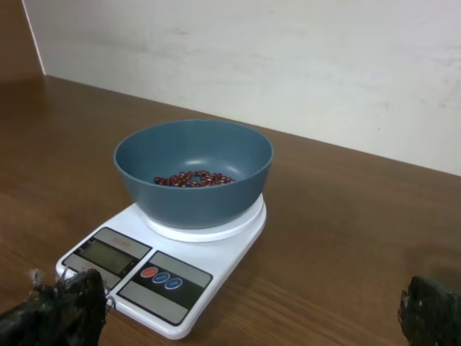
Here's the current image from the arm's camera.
- Euclidean distance to the scale at (165, 266) from fingertips: 230 mm
- L/R offset from the gripper to the bowl at (193, 145): left: 87 mm
- the bowl at (193, 145) depth along approach from the gripper tips: 319 mm
